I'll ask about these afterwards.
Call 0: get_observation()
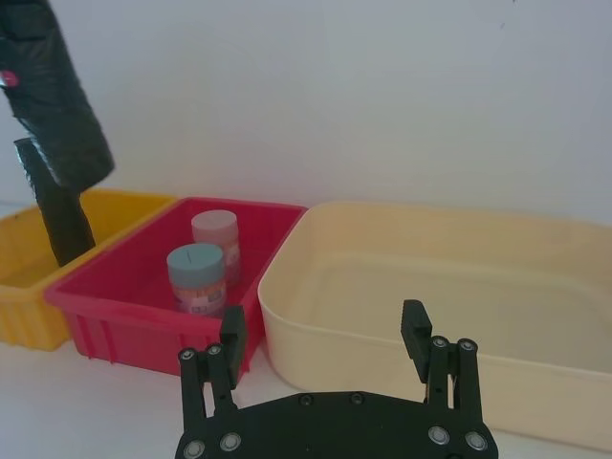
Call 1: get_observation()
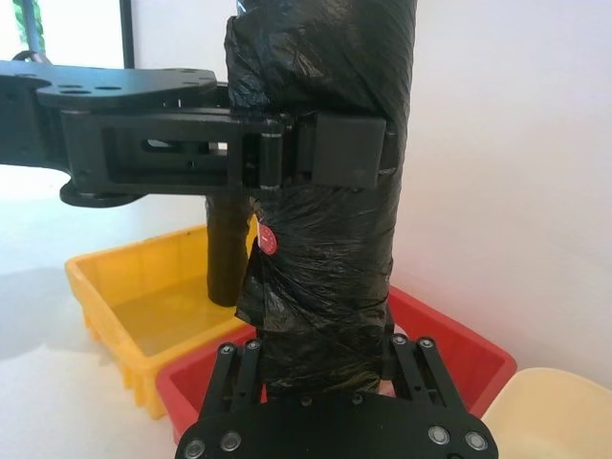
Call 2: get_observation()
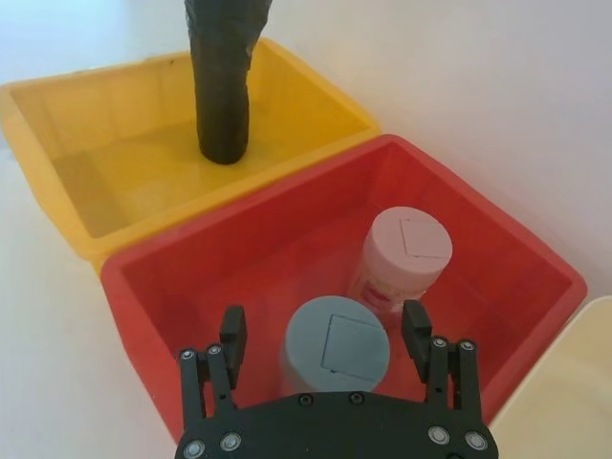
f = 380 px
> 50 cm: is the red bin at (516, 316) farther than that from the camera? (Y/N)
N
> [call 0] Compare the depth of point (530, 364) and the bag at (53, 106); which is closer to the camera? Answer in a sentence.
Point (530, 364) is closer to the camera.
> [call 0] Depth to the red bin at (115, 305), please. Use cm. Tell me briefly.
Maybe 30 cm.
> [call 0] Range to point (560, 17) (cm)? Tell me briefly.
Depth: 37 cm.
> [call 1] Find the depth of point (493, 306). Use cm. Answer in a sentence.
That's 40 cm.
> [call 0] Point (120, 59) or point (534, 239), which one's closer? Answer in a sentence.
Point (534, 239) sits closer.
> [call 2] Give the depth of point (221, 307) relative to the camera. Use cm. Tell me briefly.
Approximately 27 cm.
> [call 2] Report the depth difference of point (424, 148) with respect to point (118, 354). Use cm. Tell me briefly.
About 16 cm further away.
